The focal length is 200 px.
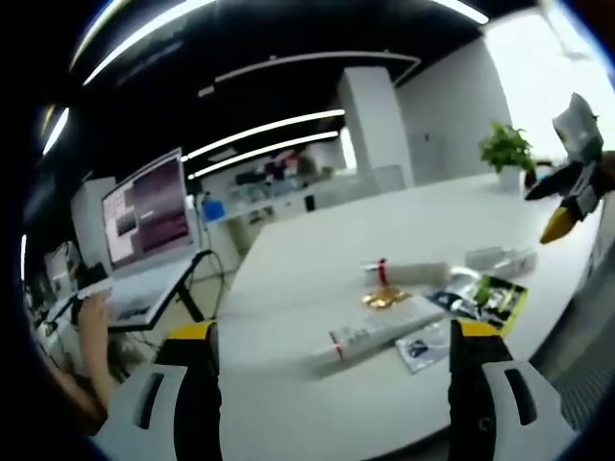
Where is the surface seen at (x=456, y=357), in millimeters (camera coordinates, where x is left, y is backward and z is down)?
(-56, -63, 52)

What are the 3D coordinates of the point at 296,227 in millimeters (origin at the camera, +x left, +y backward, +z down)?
(140, -930, -42)

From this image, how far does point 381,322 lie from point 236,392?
0.21 metres

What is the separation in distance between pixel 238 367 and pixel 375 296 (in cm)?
24.7

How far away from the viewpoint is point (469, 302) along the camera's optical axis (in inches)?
9.29

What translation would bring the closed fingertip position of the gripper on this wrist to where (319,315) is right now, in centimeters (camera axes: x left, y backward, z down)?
(1.0, -19.3, 7.9)

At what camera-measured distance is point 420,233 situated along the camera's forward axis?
52.7cm

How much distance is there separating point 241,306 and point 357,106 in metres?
2.79

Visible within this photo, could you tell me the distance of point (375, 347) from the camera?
8.95 inches

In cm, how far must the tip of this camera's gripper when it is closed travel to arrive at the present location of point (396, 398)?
13.8

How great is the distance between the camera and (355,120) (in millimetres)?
2556

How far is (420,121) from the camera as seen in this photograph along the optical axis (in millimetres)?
2709

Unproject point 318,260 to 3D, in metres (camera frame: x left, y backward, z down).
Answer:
(0.022, -0.524, 0.063)

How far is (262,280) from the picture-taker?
1.597 ft

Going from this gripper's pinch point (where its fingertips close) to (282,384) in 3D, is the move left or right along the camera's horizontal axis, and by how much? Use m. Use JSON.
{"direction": "left", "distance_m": 0.051}

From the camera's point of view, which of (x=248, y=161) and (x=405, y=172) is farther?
(x=248, y=161)

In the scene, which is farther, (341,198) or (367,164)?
(367,164)

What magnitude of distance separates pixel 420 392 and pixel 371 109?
2.98 meters

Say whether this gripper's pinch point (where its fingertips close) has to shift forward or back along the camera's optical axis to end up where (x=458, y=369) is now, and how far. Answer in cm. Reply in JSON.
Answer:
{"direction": "back", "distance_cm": 6.9}

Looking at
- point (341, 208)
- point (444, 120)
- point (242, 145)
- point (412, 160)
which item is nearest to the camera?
point (341, 208)

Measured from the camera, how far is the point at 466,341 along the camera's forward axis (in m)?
0.06

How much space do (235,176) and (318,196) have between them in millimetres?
3711

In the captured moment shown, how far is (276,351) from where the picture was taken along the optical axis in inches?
9.98

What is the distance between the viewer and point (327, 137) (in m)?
4.36

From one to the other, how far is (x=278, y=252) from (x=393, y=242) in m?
0.37

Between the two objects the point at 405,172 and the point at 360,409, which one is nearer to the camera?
the point at 360,409

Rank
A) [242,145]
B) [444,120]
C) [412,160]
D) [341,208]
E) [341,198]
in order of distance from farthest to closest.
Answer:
1. [242,145]
2. [412,160]
3. [444,120]
4. [341,198]
5. [341,208]
